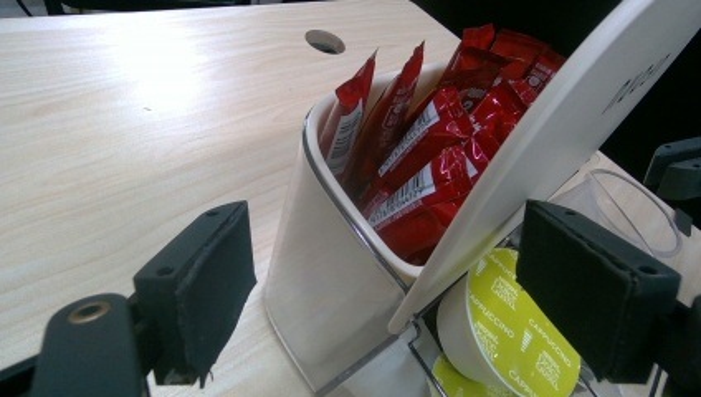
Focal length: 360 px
Which has more distance from the camera: pixel x=589, y=344 or pixel x=343, y=210?
=> pixel x=343, y=210
What's the camera depth reading for pixel x=395, y=22? Use m.
=> 0.524
Could you work out the distance between pixel x=498, y=136 and pixel x=78, y=234? Use m.
=> 0.230
Depth of pixel x=498, y=136 from the viewer? Use m.
=> 0.134
